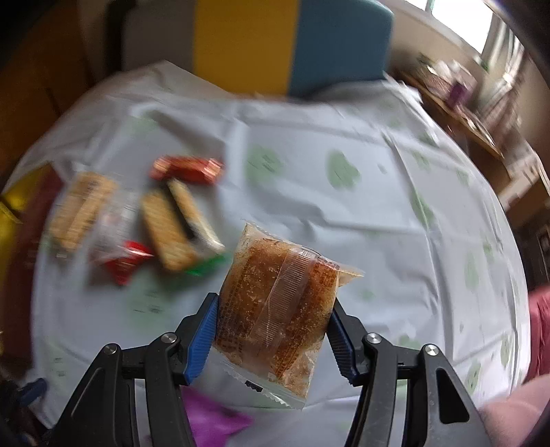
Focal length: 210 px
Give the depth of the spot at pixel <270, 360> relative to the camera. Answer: 9.5 centimetres.
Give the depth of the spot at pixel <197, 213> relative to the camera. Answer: 17.9 centimetres.
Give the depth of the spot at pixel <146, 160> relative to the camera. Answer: 22.4 centimetres.
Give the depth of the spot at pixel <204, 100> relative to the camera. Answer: 54.1 centimetres.
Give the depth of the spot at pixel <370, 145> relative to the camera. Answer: 27.5 centimetres.
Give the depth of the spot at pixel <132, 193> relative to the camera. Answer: 20.0 centimetres.
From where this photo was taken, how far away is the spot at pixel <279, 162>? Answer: 23.8 centimetres.
